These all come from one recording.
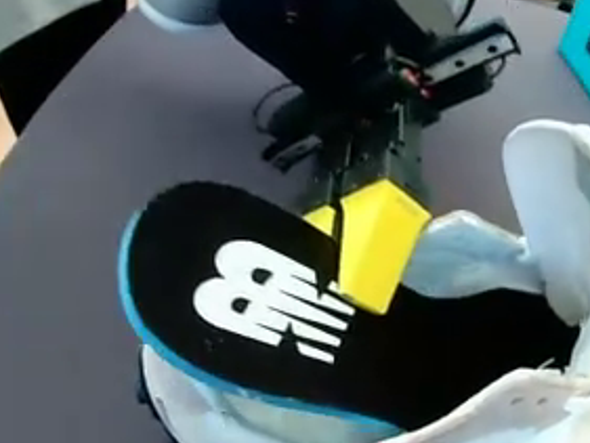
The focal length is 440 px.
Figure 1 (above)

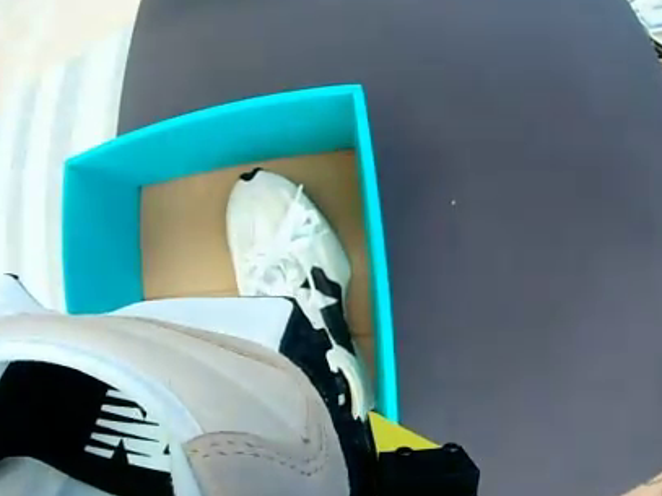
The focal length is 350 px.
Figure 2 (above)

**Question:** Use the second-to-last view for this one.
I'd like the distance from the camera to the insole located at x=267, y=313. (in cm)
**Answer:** I'd say 12.3 centimeters.

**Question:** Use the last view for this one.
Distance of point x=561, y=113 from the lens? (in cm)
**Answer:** I'd say 37.6 centimeters.

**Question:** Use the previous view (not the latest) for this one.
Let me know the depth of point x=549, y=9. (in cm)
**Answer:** 68.0 centimeters or so.

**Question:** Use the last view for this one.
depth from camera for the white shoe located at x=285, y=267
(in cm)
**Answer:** 30.1 centimeters.

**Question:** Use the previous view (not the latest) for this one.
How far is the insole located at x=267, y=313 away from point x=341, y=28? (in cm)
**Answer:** I'd say 12.4 centimeters.

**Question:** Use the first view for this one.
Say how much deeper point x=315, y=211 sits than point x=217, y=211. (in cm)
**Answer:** Close to 3.7 centimeters.

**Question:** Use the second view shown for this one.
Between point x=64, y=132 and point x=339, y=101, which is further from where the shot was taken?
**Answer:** Point x=64, y=132 is the more distant one.

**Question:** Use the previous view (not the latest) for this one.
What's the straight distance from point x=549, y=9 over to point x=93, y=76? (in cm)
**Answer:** Roughly 75.9 centimeters.

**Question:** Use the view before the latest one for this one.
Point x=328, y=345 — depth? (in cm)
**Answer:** Point x=328, y=345 sits about 12.9 centimeters away.

